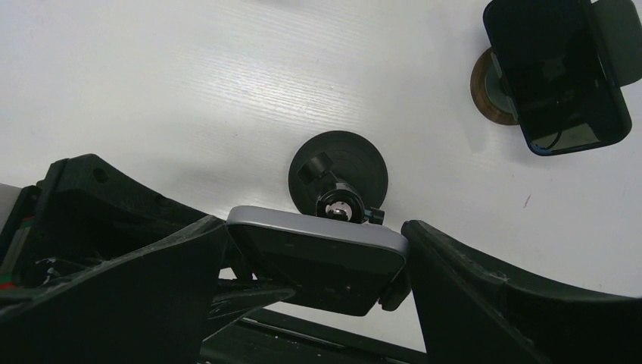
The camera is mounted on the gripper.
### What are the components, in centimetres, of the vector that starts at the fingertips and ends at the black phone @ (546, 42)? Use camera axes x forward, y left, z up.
[11.9, -19.2, 13.3]

